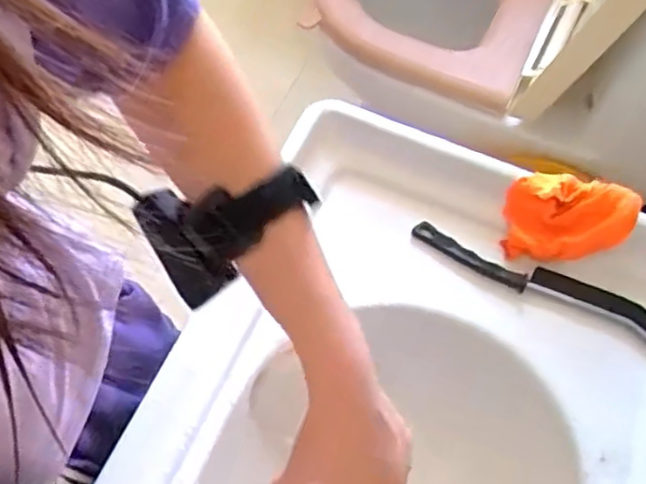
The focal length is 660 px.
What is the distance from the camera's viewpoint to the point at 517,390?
0.540m

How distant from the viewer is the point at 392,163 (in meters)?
0.603

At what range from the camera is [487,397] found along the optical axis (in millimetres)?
545

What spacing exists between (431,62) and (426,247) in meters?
0.600

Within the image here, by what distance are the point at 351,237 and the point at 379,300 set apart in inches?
2.52

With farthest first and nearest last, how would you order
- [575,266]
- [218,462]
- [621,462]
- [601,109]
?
[601,109] → [218,462] → [575,266] → [621,462]

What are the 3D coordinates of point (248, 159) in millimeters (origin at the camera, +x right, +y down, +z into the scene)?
(-40, -45, 354)

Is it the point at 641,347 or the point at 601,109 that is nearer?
the point at 641,347

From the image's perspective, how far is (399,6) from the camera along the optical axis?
1.299 meters

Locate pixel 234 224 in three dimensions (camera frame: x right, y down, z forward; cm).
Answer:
(-4.4, -0.9, 33.1)

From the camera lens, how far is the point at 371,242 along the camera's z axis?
0.595m

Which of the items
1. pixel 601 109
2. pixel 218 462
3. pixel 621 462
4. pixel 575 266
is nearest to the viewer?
pixel 621 462

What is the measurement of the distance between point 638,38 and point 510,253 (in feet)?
1.619

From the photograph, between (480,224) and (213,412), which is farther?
(480,224)

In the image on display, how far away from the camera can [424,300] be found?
22.53 inches

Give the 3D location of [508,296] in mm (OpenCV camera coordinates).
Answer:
(159, 47, 565)

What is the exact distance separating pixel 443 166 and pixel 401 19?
829 millimetres

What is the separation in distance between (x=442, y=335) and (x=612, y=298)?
14.6 cm

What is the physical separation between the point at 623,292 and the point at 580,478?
15.6 cm

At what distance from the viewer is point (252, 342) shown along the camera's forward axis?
533 mm

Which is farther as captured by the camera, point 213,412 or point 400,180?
point 400,180

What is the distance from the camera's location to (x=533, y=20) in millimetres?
1252

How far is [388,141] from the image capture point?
23.55 inches
